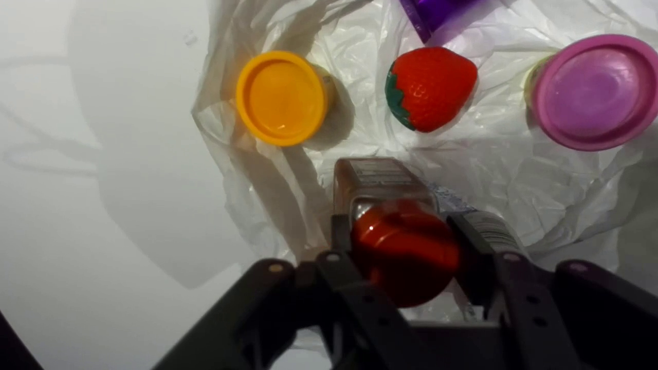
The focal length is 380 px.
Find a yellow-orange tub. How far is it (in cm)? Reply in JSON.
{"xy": [281, 98], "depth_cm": 20.7}
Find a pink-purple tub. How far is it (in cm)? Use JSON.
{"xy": [594, 93], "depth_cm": 17.2}
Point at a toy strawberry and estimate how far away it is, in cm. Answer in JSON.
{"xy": [432, 89], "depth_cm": 19.8}
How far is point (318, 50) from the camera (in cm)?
24.1
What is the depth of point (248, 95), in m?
0.209
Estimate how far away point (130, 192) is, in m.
0.322
